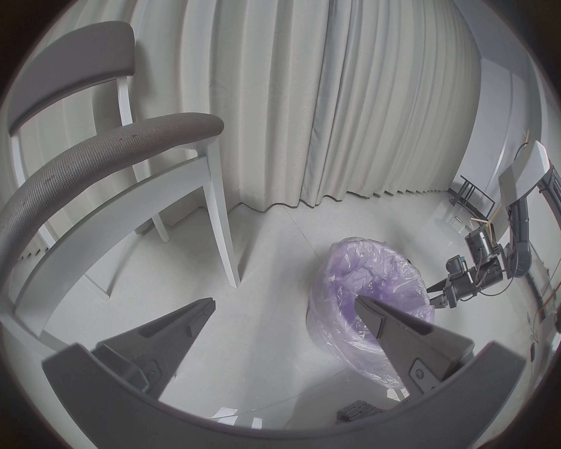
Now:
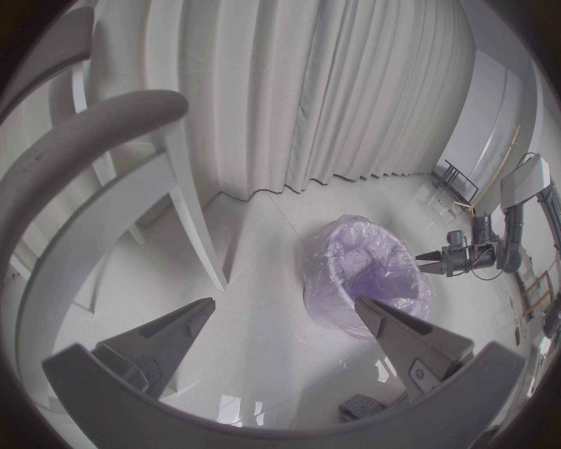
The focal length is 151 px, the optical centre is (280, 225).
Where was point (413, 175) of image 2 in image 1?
[428, 192]
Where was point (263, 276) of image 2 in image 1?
[274, 279]
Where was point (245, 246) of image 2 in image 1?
[260, 251]
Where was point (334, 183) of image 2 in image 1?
[348, 200]
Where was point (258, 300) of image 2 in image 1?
[267, 299]
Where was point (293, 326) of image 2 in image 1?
[298, 327]
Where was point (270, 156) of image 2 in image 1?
[287, 173]
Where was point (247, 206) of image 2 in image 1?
[263, 217]
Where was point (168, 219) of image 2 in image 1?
[192, 222]
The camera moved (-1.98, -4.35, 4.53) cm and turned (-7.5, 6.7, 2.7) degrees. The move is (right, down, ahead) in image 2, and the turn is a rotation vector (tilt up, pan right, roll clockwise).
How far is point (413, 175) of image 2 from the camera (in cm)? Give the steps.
In image 1: (428, 192)
Lens distortion: too large to triangulate
Depth ≈ 158.9 cm
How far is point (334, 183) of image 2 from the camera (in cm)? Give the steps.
In image 1: (348, 200)
Lens distortion: small
Corrected for the turn = (348, 200) rotated by (7.5, -6.7, -2.7) degrees = (328, 178)
Shift in x = 328 - 334 = -6 px, too small to triangulate
Depth ≈ 92.3 cm
